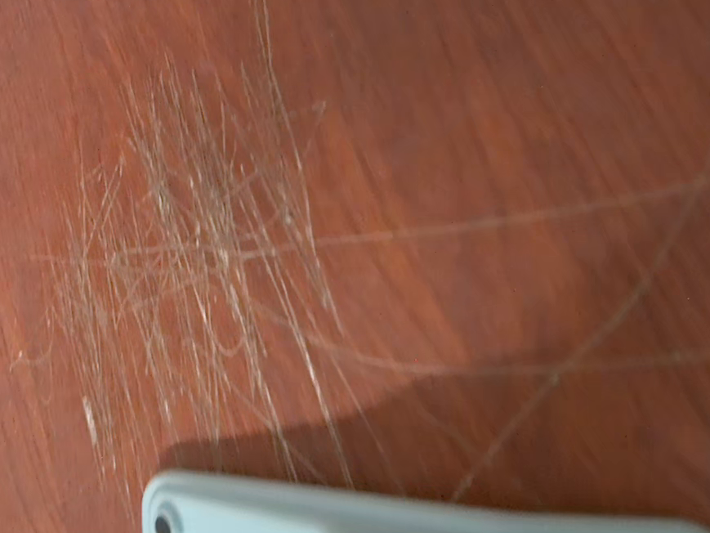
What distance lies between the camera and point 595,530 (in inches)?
4.91

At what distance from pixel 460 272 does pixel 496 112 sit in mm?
36

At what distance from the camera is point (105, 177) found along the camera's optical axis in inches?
7.49

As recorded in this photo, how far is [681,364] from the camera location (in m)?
0.13

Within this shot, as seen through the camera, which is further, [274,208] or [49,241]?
[49,241]

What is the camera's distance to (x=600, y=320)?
13.6 centimetres

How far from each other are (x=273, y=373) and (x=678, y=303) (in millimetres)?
95

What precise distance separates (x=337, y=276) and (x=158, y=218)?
0.07 m

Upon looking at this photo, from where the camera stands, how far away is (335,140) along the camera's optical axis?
15.8 centimetres

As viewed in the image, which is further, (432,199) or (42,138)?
(42,138)

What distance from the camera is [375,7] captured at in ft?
0.51

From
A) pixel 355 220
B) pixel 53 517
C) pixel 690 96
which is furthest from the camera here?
pixel 53 517

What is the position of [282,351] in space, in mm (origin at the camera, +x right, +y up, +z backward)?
(-22, -23, -161)

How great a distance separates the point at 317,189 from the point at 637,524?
0.10 meters

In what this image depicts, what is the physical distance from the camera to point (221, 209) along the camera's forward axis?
0.17 meters

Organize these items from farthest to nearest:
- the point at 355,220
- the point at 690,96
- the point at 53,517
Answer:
the point at 53,517 → the point at 355,220 → the point at 690,96

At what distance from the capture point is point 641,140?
0.14 meters

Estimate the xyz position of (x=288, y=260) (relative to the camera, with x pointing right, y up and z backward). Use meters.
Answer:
(-0.021, 0.002, -0.162)

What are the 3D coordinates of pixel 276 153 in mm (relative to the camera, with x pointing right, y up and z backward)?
(-24, 32, -165)

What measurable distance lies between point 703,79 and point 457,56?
48mm

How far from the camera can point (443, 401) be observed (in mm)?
145

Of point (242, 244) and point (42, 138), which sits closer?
point (242, 244)
